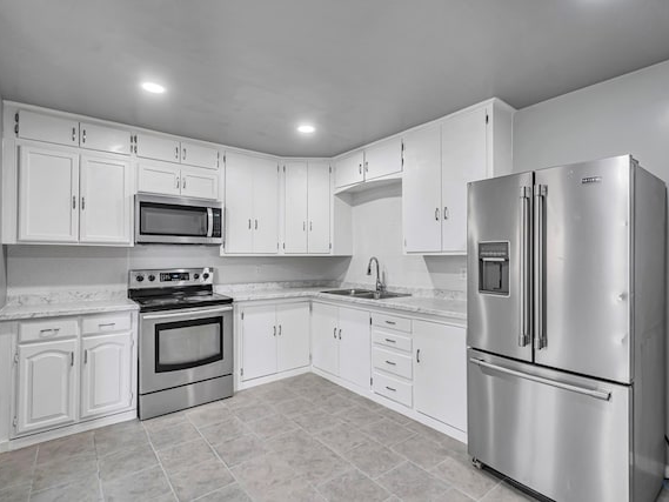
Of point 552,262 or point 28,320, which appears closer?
point 552,262

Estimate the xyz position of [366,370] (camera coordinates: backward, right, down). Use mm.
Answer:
(-3477, 300, 1138)

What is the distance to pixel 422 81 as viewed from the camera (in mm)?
2472

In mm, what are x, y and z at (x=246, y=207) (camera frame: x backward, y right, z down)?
(-4023, -973, -479)

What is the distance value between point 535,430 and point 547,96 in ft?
7.47

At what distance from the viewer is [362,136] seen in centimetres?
362

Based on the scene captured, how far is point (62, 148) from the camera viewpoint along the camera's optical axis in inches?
116

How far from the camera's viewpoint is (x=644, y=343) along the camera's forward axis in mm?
1900

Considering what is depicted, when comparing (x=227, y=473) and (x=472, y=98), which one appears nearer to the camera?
(x=227, y=473)

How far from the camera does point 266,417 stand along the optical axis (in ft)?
10.0

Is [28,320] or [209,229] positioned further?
[209,229]

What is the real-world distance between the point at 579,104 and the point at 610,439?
215 centimetres

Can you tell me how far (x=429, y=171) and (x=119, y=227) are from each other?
9.07 ft

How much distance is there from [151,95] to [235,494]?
8.83 feet

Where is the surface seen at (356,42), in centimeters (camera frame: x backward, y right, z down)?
(-202, 12, -115)

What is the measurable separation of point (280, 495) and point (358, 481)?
1.54 ft

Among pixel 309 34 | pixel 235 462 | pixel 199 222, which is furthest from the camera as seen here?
pixel 199 222

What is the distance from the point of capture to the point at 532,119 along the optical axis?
2.85 m

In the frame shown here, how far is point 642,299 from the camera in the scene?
1857mm

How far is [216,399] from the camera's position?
3411mm

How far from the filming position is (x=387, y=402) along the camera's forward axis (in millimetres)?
3254

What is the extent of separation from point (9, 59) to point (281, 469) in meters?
3.01

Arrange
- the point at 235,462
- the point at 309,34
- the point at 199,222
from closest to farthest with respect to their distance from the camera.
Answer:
the point at 309,34
the point at 235,462
the point at 199,222
